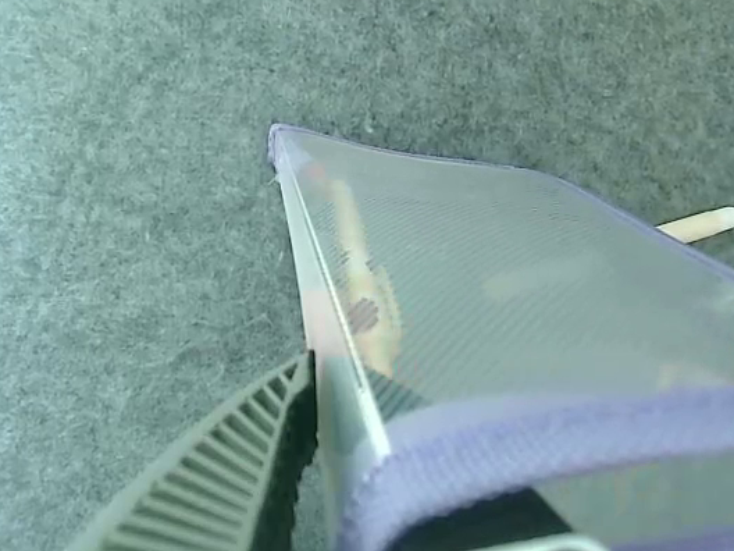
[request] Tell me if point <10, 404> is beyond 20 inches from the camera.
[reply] No.
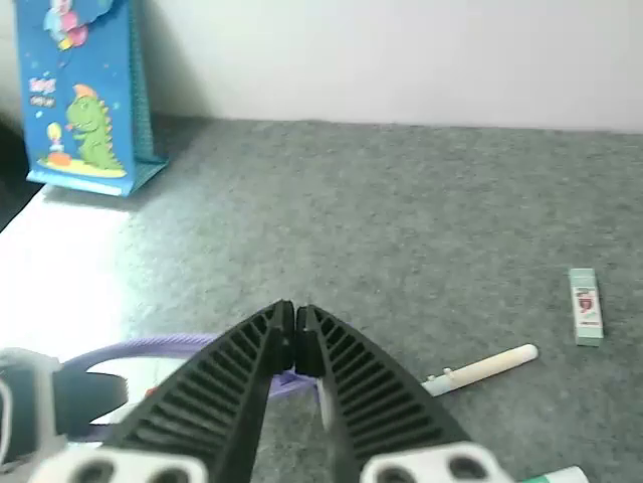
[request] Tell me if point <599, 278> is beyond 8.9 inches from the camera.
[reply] Yes.
